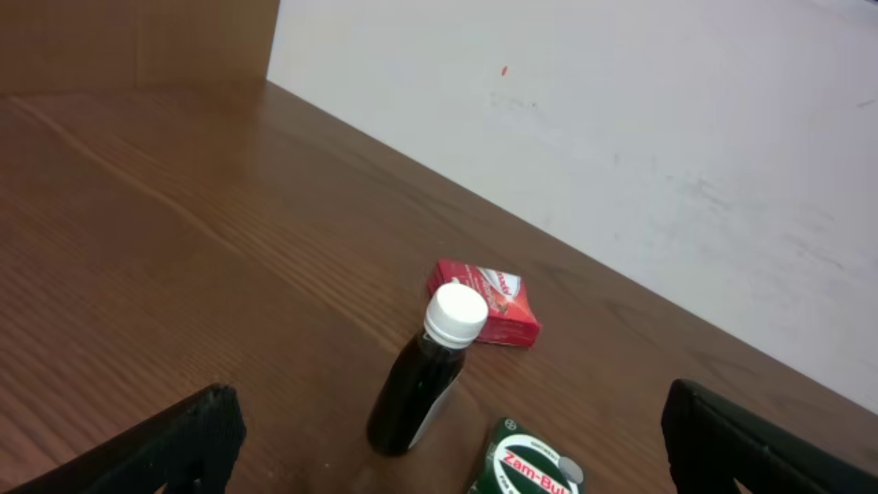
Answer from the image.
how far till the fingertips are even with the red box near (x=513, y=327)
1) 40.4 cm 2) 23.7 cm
2
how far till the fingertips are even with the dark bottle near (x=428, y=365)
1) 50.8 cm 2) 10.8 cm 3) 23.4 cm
2
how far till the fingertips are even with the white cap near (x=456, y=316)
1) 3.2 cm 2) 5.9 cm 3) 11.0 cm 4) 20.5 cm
3
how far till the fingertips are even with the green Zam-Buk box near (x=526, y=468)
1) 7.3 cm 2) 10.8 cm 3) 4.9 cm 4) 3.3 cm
2
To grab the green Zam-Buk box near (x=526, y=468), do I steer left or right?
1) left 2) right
2
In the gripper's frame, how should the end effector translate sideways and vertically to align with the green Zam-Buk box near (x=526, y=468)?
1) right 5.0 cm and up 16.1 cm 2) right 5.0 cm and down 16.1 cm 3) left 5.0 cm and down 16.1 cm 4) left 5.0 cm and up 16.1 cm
2
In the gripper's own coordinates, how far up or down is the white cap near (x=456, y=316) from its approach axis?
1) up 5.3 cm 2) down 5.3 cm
2
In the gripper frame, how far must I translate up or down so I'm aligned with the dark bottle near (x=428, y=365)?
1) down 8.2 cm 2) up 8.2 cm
1
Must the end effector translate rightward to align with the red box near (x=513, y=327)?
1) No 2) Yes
2
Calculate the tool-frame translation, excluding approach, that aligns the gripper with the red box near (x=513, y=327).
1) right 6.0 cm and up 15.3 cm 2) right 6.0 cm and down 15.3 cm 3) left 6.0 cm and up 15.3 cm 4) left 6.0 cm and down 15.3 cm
2
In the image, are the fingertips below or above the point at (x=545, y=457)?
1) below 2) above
2
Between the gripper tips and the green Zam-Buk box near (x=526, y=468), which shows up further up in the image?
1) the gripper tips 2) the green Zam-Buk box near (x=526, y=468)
1
